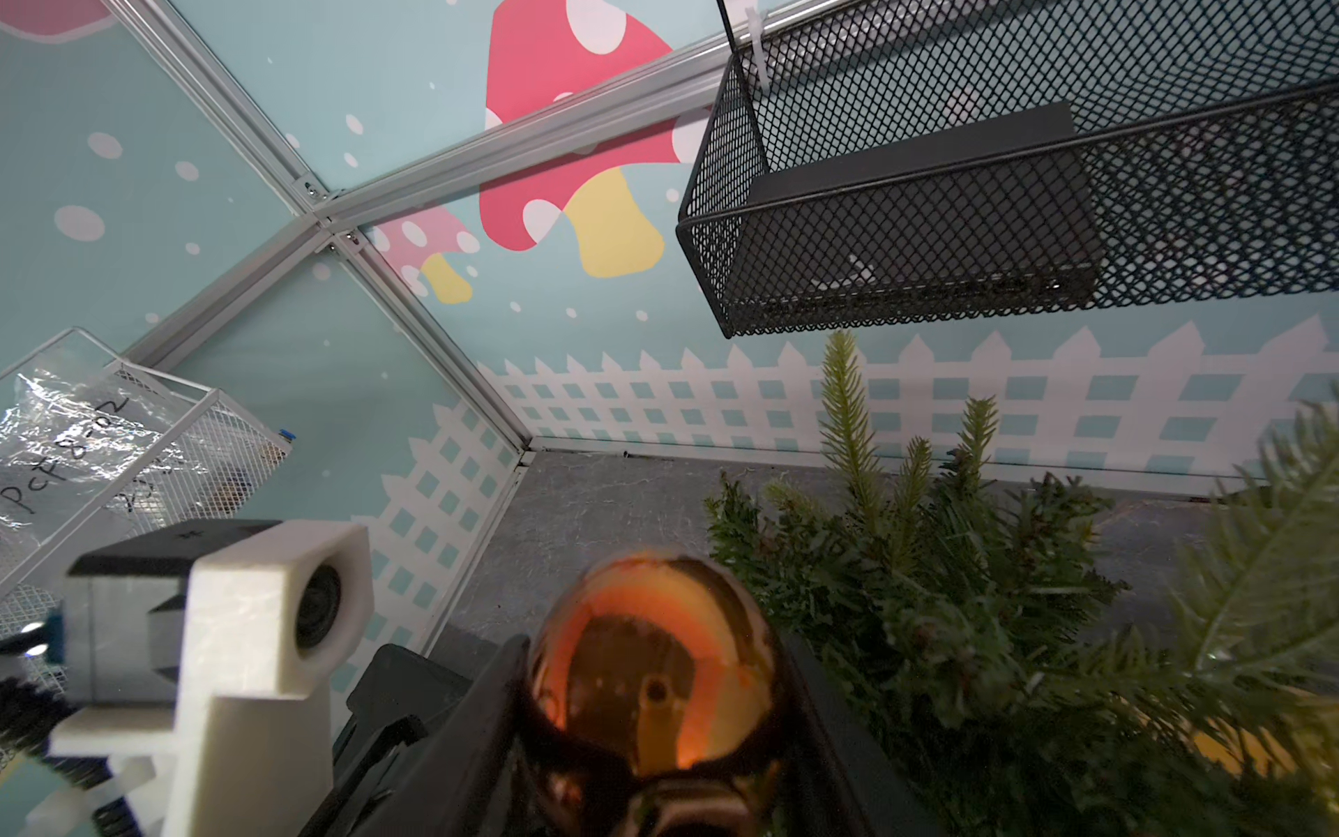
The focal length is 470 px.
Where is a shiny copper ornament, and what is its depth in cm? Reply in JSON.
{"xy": [653, 736], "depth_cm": 6.6}
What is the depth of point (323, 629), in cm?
11.2
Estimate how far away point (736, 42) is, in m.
0.279
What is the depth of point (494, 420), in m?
0.804
